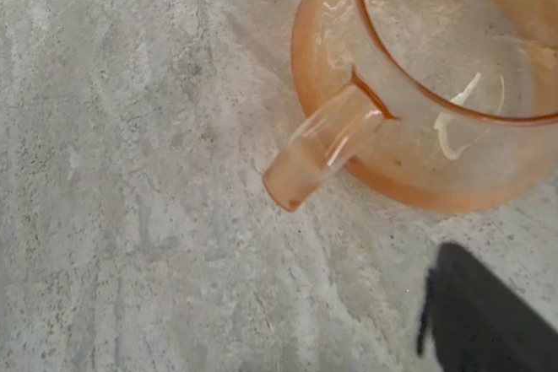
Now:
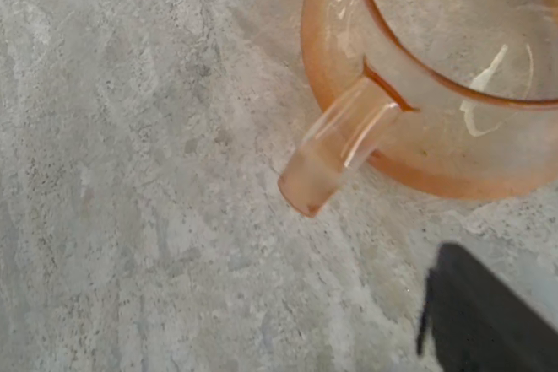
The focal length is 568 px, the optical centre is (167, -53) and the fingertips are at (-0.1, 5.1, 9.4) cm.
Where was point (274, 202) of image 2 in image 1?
[253, 199]
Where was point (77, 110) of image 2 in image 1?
[70, 96]
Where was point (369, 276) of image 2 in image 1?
[337, 275]
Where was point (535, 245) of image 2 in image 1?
[493, 260]
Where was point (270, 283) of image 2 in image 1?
[244, 275]
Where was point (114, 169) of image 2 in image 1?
[102, 155]
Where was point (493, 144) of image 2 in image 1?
[462, 162]
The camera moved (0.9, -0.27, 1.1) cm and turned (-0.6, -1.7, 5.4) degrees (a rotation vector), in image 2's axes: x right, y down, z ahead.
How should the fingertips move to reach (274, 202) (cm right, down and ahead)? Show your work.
Same point in image 1: (253, 199)
Lens distortion: small, but non-square pixels can throw off triangulation
Depth ≈ 21.5 cm
Right of the camera ≈ 4.1 cm
Down from the camera ≈ 9.0 cm
Offset = (right, down, depth) - fingertips = (4.1, 9.0, 21.5) - (-0.1, 5.1, 9.4) = (4.2, 3.9, 12.1) cm
Is that point where the fingertips would close? no
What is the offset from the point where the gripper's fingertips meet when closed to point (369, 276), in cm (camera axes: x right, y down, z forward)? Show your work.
Same point in image 1: (337, 275)
Lens distortion: small
Corrected for the turn = (337, 275) rotated by (0.6, 1.7, -5.4) degrees = (385, 252)
Disparity in y = 252 - 276 = -24 px
Pixels from centre = 252 - (-53) = 305 px
Depth = (focal length * move down - pixels from centre * move ahead) / disparity = (568 * (-0.27) - 305 * 1.1) / (-24) = (-153.36 - 335.5) / (-24) = -488.86 / (-24) = 20.4 cm
Right of the camera ≈ 7.3 cm
Down from the camera ≈ 11.0 cm
Offset = (right, down, depth) - fingertips = (7.3, 11.0, 20.4) - (-0.1, 5.1, 9.4) = (7.4, 5.9, 11.0) cm
Is that point where the fingertips would close? no
